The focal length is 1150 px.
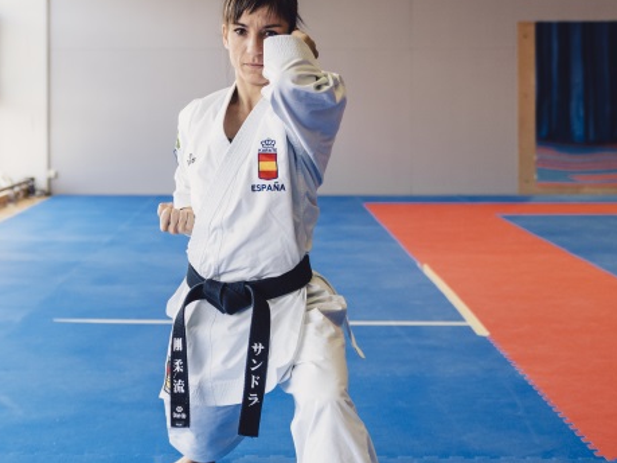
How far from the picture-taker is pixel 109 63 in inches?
536

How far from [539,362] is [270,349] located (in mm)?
2646

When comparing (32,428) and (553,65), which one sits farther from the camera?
(553,65)

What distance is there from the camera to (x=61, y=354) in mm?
5120

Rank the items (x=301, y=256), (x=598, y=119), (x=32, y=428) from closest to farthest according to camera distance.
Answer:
(x=301, y=256) < (x=32, y=428) < (x=598, y=119)

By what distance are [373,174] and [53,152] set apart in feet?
12.5

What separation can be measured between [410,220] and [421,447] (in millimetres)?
7235

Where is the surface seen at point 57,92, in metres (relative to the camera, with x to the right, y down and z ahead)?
(-2.97, -1.65, 13.56)

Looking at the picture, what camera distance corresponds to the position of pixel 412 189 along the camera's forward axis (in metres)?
13.9

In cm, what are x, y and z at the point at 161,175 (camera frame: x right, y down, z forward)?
(-175, -67, 1378)

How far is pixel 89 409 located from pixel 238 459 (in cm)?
80

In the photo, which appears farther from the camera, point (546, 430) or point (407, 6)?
point (407, 6)

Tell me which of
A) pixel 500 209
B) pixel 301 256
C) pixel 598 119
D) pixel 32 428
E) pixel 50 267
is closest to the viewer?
pixel 301 256

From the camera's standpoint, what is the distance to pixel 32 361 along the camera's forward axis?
4.98 metres

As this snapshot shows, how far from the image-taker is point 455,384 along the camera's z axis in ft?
15.5

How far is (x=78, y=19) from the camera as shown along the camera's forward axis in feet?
44.4

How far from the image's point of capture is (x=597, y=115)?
51.8ft

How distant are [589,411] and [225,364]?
1989mm

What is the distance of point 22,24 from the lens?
43.9 feet

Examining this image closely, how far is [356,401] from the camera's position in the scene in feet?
14.5

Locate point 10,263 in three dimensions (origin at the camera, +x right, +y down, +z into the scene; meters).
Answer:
(-2.10, 0.22, 7.99)

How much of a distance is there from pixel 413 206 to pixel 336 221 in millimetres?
1726

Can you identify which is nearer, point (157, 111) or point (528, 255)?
point (528, 255)
